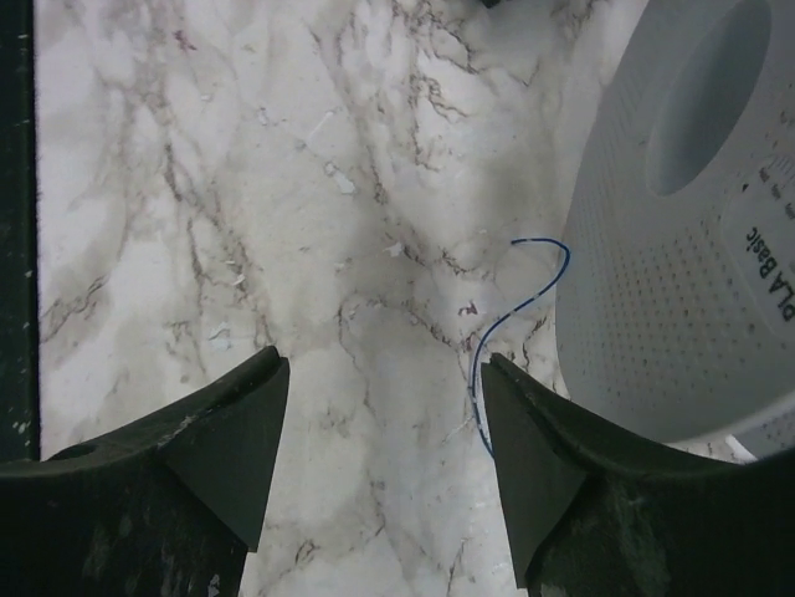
Q1. Based on this wrist cam shot, is the white perforated spool left of where the TCP is now? Answer yes or no.
A1. No

Q2. Along the viewing direction, how far away is the white perforated spool?
A2. 116 millimetres

